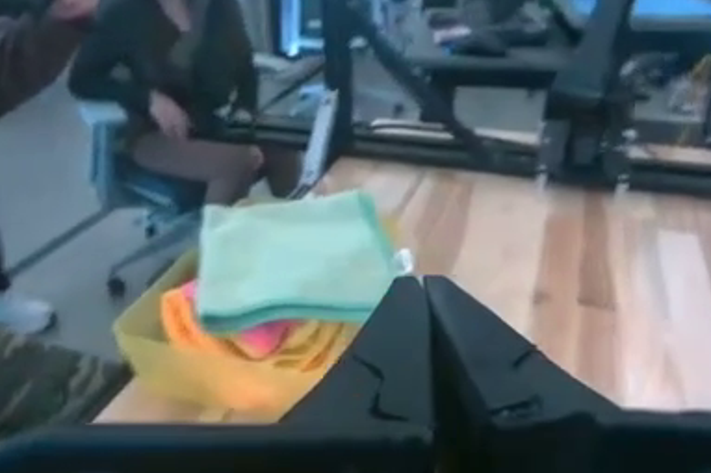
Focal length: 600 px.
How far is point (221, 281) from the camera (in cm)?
50.1
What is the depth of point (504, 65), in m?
1.188
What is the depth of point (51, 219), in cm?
254.6
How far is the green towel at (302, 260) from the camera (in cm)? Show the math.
True span ≈ 17.0 cm
Opposite edges: (200, 270), (392, 253)
Apparent span = √((392 - 200)² + (270 - 253)²) = 193 px
Depth = focal length · true span / apparent span = 600 · 17.0 / 193 = 52.8 cm
